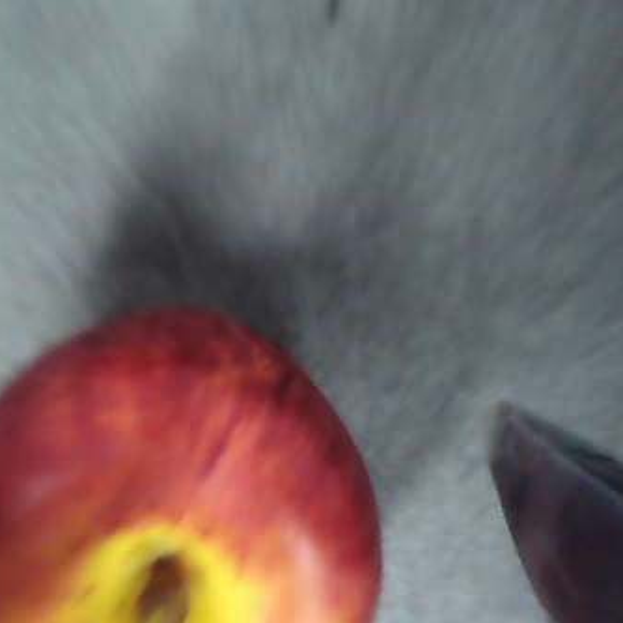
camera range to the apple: 11 cm
